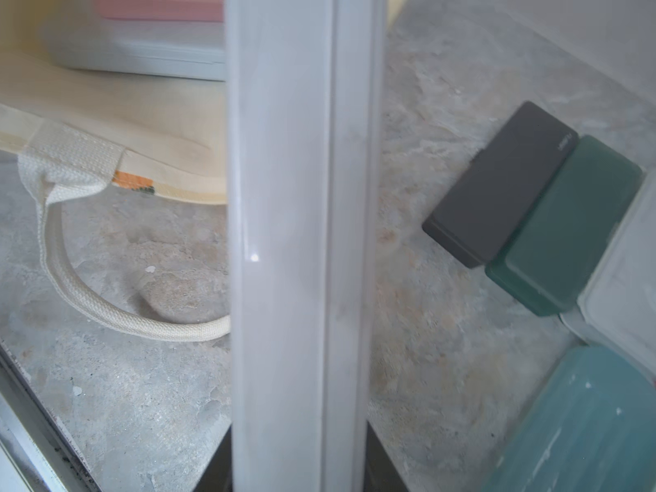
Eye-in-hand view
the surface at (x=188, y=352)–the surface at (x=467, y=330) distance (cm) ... 25.8
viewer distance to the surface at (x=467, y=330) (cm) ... 27.2
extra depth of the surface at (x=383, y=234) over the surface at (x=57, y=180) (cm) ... 16.1
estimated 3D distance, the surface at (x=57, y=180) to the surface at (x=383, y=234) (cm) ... 25.9
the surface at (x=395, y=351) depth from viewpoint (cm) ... 25.6
